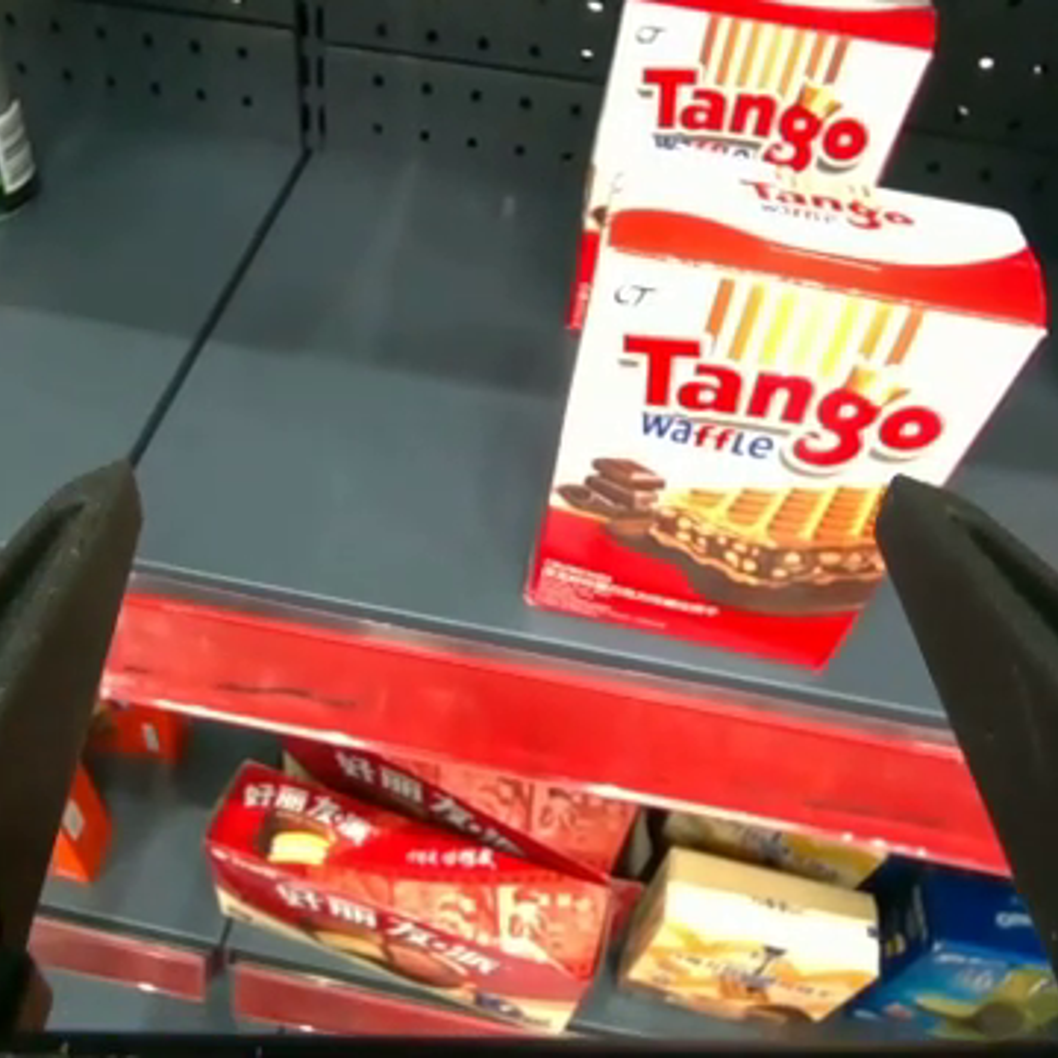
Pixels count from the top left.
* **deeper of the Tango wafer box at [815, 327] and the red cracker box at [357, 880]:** The red cracker box.
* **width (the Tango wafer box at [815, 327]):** 3.9 inches.
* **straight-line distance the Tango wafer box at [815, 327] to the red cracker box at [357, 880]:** 18.4 inches.
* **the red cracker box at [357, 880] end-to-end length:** 9.7 inches.
